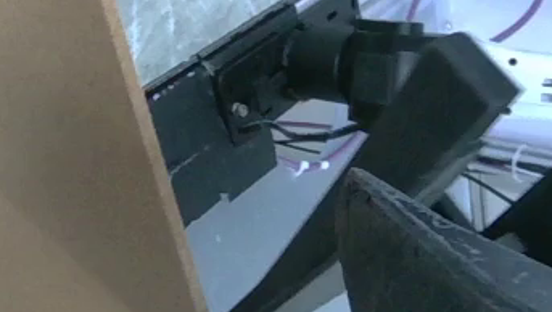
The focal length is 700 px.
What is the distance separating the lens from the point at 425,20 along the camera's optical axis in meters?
0.793

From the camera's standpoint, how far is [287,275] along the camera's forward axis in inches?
7.41

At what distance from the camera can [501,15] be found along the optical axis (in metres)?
0.799

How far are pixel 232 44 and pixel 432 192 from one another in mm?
398

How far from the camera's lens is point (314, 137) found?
26.08 inches

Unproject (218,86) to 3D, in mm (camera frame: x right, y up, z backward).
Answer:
(-47, 55, -546)

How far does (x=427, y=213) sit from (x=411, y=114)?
0.193ft

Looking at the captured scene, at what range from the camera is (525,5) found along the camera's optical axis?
776 millimetres

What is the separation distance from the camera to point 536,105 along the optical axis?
0.512 metres

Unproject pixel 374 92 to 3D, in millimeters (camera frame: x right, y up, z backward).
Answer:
(70, 48, -528)

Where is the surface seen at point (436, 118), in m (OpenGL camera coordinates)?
(0.037, 0.009, -0.169)

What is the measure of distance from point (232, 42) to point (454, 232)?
1.520ft

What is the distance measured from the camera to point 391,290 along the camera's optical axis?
118 millimetres

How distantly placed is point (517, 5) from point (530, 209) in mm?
650

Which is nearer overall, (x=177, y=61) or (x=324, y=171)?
(x=177, y=61)

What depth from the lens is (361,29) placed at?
551 mm

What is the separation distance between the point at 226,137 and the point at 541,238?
15.91 inches

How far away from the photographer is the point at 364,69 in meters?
0.531

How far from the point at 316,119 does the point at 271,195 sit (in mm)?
85
